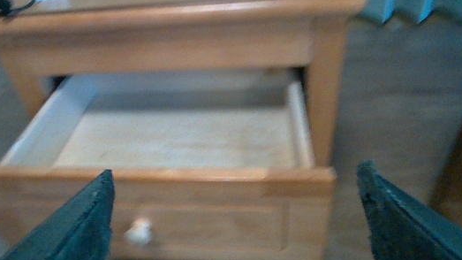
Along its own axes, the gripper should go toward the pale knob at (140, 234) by 7.0 cm to the left and 22.0 cm down.
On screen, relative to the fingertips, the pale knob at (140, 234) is lower.
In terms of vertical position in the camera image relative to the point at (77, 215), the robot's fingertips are further up.
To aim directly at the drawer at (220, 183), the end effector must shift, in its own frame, down.
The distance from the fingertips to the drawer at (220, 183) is 21.9 cm.
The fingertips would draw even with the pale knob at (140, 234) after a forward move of 15.8 cm.
